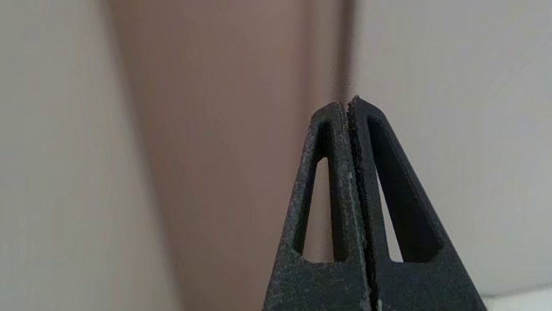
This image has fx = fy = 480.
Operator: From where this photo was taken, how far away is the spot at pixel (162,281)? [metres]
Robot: That's 0.770 m.
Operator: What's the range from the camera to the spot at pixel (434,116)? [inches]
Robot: Roughly 26.7 in.
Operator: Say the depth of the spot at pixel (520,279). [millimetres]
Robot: Depth: 1006 mm.
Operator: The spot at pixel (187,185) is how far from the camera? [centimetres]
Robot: Around 74.7 cm.
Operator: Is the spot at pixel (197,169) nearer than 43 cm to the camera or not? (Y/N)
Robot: N
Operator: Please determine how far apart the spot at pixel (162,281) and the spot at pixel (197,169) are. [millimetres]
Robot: About 190 mm apart.
